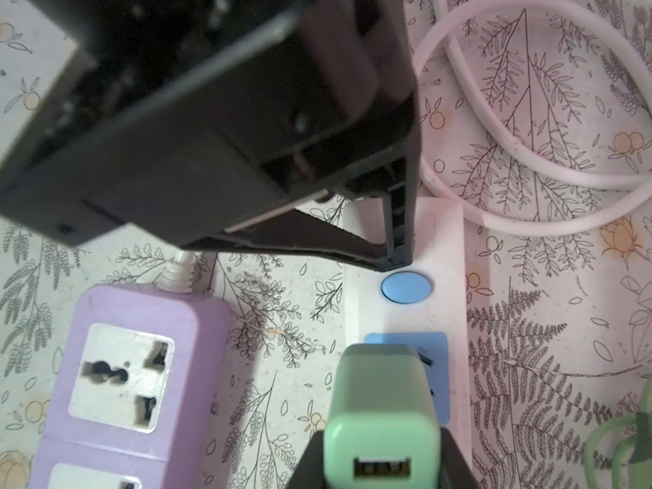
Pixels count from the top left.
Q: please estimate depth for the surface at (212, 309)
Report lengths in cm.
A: roughly 16.2 centimeters
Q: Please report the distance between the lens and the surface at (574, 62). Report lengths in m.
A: roughly 0.168 meters
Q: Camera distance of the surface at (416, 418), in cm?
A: roughly 7.2 centimeters
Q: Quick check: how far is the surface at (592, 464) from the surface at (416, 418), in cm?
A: roughly 14.5 centimeters
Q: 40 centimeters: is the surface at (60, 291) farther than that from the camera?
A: no
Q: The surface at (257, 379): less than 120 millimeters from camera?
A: no
